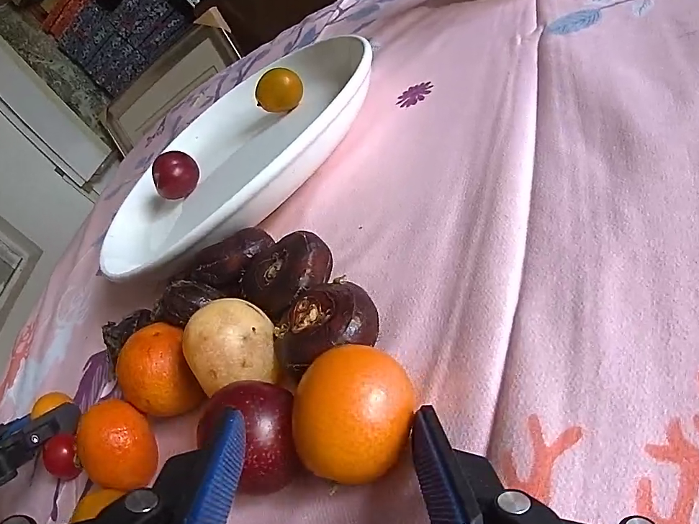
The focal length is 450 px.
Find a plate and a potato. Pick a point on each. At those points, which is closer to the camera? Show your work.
Plate: at (327, 132), depth ≈ 22.0 cm
Potato: at (230, 350), depth ≈ 15.5 cm
Depths: 15.5 < 22.0
Answer: potato
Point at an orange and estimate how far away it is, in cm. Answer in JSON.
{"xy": [354, 422], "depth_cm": 11.0}
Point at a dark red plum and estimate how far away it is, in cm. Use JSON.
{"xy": [255, 442], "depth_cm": 12.5}
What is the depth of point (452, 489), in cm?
8.0
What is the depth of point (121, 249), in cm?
32.7
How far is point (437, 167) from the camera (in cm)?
19.5
